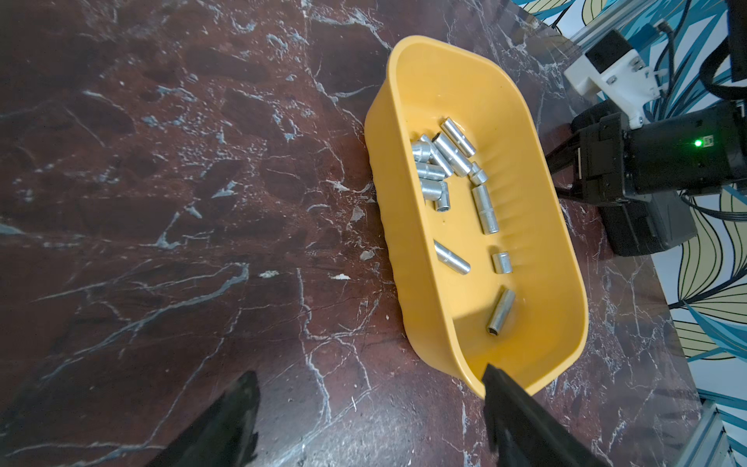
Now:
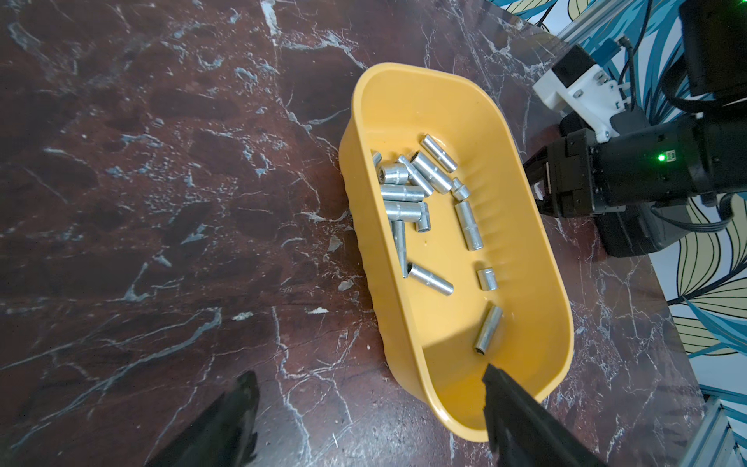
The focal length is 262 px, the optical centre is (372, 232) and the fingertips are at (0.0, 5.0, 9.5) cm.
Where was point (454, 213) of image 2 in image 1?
[471, 197]
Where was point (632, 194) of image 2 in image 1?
[662, 181]
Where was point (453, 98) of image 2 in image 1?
[477, 81]
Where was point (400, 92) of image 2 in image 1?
[428, 68]
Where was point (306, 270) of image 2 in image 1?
[330, 237]
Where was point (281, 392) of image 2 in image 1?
[303, 351]
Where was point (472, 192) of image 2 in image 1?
[489, 177]
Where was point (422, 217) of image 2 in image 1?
[442, 196]
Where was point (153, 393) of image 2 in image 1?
[181, 340]
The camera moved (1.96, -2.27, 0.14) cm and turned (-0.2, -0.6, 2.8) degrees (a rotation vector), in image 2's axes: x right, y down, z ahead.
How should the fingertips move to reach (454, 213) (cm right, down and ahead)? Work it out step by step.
Match in image 1: (471, 197)
Lens distortion: small
With the camera's turn undone = (471, 197) rotated by (0.2, 0.6, -2.8) degrees = (472, 191)
Parallax in y = 191 − 213 = -22 px
Pixels from centre = 191 − 232 = -41 px
Depth = (focal length × move down − pixels from centre × move ahead) ÷ parallax = (262 × (-2.27) − (-41) × 0.14) ÷ (-22) = (-594.74 − (-5.74)) ÷ (-22) = -589 ÷ (-22) = 26.8 cm
Right of the camera = (x − centre x) × depth ÷ focal length = (454 − 372) × 26.8 ÷ 262 = 8.4 cm
Down from the camera = (y − centre y) × depth ÷ focal length = (213 − 232) × 26.8 ÷ 262 = -1.9 cm
Offset = (right, down, depth) − fingertips = (8.4, -1.9, 26.8) − (0.0, 5.0, 9.5) = (8.4, -6.9, 17.3) cm
Between the fingers? no
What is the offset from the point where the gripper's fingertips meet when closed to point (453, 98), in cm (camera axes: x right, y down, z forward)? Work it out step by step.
Match in image 1: (477, 81)
Lens distortion: small
With the camera's turn undone = (477, 81) rotated by (0.2, 0.6, -2.8) degrees = (473, 74)
Parallax in y = 74 − 98 = -24 px
Pixels from centre = 74 − 232 = -158 px
Depth = (focal length × move down − pixels from centre × move ahead) ÷ parallax = (262 × (-2.27) − (-158) × 0.14) ÷ (-24) = (-594.74 − (-22.12)) ÷ (-24) = -572.62 ÷ (-24) = 23.9 cm
Right of the camera ≈ 7.4 cm
Down from the camera ≈ -11.4 cm
Offset = (right, down, depth) − fingertips = (7.4, -11.4, 23.9) − (0.0, 5.0, 9.5) = (7.4, -16.4, 14.4) cm
Between the fingers? no
